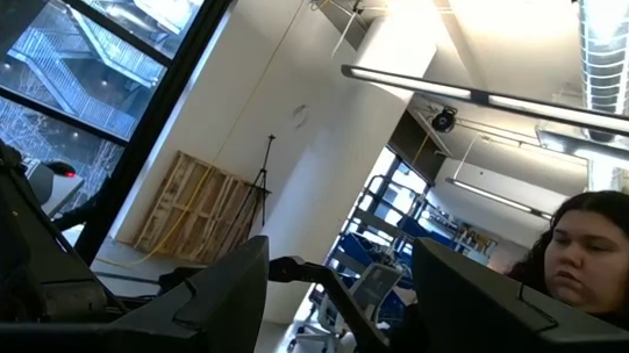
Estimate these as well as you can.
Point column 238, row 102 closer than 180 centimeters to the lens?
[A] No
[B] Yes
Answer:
[A] No
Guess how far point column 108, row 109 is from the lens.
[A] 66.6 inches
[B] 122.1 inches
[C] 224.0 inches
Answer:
[B] 122.1 inches
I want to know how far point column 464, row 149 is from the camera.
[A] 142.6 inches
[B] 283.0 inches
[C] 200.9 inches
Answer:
[C] 200.9 inches
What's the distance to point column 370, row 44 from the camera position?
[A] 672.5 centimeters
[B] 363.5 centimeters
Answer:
[B] 363.5 centimeters
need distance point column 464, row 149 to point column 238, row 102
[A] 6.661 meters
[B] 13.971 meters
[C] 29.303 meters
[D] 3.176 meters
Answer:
[D] 3.176 meters
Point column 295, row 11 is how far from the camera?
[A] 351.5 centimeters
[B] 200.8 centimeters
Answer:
[A] 351.5 centimeters
